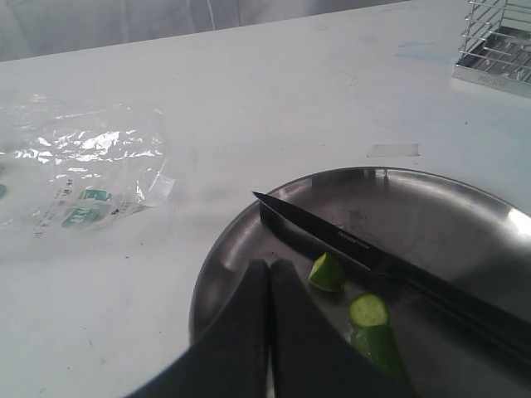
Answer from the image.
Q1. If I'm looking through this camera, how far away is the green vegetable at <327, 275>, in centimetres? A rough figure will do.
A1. 27 cm

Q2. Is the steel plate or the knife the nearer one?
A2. the knife

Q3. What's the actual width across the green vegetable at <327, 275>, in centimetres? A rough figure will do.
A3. 2 cm

